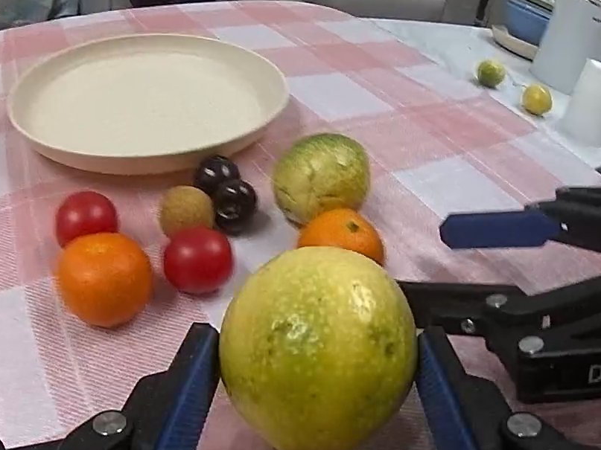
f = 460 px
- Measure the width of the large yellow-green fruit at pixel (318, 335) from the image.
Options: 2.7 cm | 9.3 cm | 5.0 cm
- 5.0 cm
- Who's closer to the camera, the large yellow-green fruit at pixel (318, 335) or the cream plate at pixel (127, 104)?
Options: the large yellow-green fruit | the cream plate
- the large yellow-green fruit
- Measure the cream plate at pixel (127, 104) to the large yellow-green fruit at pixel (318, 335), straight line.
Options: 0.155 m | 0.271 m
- 0.271 m
